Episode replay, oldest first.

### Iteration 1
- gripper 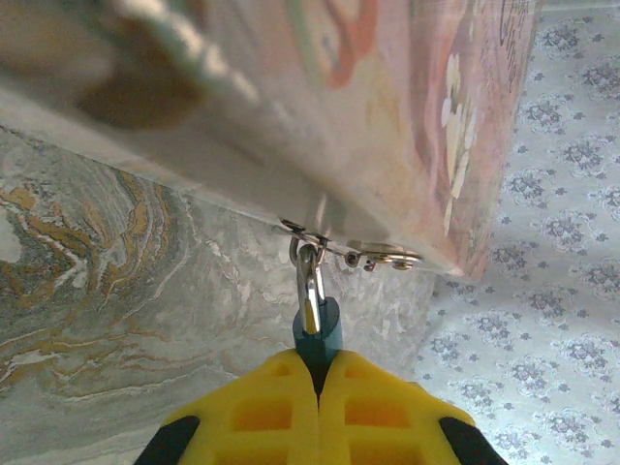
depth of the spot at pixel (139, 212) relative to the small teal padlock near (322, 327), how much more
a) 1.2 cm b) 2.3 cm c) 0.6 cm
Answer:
b) 2.3 cm
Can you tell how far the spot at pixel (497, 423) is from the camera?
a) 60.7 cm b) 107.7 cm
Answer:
a) 60.7 cm

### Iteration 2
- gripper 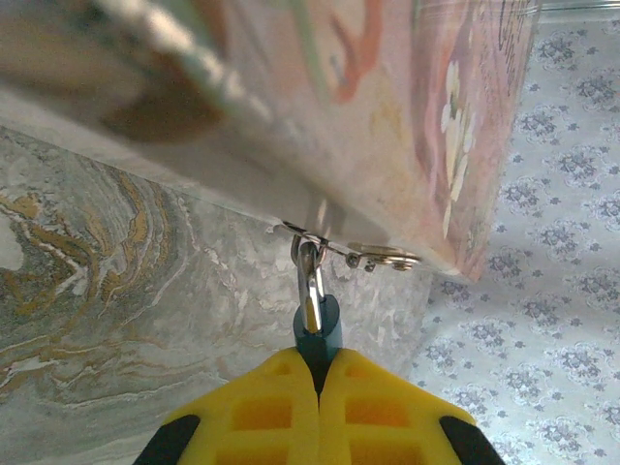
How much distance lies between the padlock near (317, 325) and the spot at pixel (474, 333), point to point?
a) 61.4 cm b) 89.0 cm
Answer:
a) 61.4 cm
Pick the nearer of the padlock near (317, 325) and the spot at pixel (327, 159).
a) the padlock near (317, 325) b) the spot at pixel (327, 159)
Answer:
b) the spot at pixel (327, 159)
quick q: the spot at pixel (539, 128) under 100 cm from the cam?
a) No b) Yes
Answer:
b) Yes

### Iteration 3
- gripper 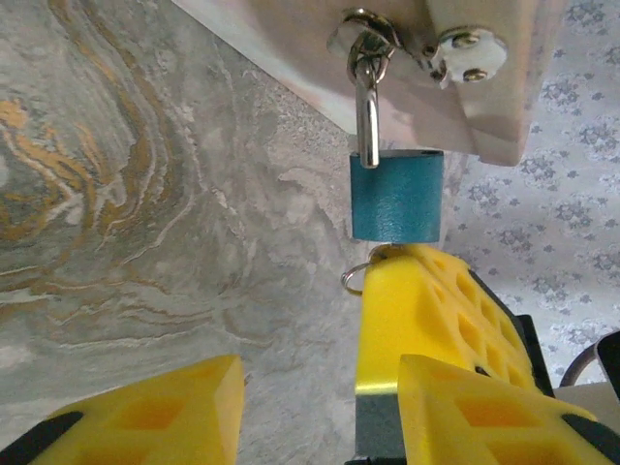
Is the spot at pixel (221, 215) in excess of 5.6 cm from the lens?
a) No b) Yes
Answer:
b) Yes

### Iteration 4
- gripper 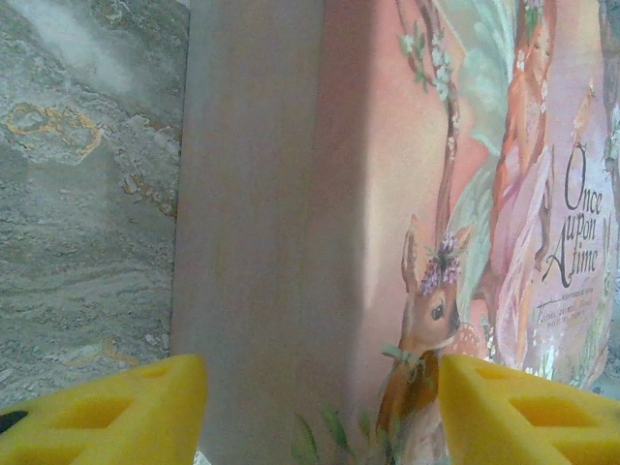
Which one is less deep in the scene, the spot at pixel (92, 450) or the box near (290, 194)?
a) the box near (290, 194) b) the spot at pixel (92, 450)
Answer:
b) the spot at pixel (92, 450)
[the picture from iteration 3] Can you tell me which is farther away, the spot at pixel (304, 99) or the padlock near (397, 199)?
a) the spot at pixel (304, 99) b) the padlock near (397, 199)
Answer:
a) the spot at pixel (304, 99)
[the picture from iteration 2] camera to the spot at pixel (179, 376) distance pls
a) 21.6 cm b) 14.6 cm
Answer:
b) 14.6 cm
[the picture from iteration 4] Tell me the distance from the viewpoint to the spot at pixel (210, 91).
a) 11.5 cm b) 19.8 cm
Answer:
a) 11.5 cm
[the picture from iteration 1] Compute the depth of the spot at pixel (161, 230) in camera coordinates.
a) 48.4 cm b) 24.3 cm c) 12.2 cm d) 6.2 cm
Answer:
c) 12.2 cm
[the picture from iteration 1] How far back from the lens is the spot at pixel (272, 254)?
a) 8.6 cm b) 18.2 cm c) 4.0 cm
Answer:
b) 18.2 cm
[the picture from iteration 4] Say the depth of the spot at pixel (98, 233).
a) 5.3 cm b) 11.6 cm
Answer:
b) 11.6 cm
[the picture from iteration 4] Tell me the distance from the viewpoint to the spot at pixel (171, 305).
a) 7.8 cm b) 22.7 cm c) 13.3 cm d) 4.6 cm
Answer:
c) 13.3 cm
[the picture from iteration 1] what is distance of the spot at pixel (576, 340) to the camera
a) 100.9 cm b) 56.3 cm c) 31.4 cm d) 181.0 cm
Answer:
b) 56.3 cm
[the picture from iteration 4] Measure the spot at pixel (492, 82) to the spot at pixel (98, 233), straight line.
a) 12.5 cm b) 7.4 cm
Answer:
a) 12.5 cm
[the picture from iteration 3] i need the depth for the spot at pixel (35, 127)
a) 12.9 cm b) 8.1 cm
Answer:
b) 8.1 cm
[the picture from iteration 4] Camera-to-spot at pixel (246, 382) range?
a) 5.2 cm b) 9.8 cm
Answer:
b) 9.8 cm
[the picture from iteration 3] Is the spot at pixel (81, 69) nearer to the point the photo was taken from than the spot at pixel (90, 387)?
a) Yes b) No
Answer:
a) Yes
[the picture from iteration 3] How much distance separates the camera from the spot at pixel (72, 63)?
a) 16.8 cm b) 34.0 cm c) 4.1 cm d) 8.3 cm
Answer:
d) 8.3 cm
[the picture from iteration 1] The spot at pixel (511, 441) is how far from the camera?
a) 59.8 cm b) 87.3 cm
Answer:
a) 59.8 cm
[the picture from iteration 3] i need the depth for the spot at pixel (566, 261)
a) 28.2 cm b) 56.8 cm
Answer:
b) 56.8 cm
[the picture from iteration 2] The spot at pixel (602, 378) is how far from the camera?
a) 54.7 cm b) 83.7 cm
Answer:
a) 54.7 cm
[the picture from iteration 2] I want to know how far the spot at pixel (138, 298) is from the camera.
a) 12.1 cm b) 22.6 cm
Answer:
a) 12.1 cm
